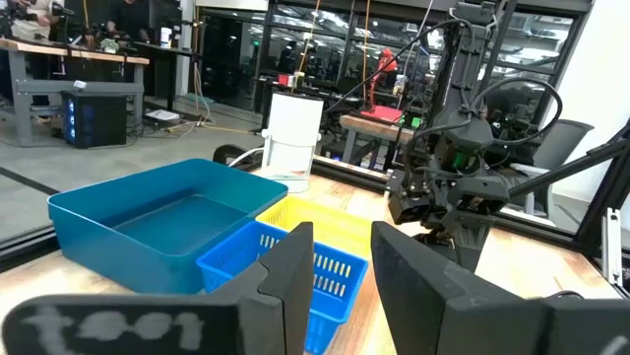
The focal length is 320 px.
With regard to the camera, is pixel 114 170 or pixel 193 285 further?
pixel 114 170

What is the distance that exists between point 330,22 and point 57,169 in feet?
9.661

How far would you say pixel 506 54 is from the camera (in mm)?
3189

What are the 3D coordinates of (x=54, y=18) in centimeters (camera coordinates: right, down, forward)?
(-228.7, -140.8, 274.9)

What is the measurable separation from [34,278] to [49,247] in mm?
59

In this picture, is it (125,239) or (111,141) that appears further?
(111,141)

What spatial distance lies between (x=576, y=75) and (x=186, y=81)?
14.822 ft

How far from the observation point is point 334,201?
671 millimetres

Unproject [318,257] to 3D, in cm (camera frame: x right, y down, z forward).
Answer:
(0.1, 9.1, 37.6)

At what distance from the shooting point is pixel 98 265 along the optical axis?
0.330 m

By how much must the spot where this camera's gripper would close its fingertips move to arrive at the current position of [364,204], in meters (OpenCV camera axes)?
(0.092, 0.033, 0.576)

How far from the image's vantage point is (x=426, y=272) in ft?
0.230

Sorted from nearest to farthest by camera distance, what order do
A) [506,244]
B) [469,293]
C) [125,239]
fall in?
[469,293] < [125,239] < [506,244]

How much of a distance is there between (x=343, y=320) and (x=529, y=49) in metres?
3.830

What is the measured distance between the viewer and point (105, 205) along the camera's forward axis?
0.406 meters

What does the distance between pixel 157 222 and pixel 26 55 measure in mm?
3267

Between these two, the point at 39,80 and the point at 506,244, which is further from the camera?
the point at 39,80

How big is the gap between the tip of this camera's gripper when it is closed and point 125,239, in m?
0.267

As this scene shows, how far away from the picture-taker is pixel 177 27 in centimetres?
343.1

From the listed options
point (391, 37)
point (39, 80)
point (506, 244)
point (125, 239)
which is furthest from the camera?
point (391, 37)

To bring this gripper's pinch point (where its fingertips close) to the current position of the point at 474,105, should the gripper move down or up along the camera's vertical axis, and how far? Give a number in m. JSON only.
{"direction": "up", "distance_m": 0.122}

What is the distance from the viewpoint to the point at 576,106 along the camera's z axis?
10.237ft

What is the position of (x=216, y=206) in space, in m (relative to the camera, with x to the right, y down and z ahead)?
(-0.172, 0.045, 0.541)

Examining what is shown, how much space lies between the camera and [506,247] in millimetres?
618

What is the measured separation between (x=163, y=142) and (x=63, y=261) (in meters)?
3.428

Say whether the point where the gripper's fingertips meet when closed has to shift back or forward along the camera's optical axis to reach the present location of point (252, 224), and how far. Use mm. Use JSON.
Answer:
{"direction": "forward", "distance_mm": 277}

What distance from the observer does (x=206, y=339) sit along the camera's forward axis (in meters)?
0.036
